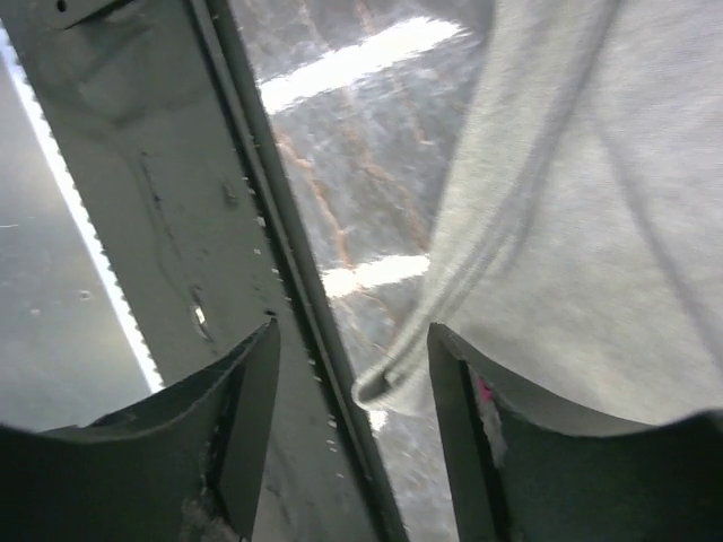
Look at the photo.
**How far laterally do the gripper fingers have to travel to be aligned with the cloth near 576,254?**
Something like 10.8 cm to the right.

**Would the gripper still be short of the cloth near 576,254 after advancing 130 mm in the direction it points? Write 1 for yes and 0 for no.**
0

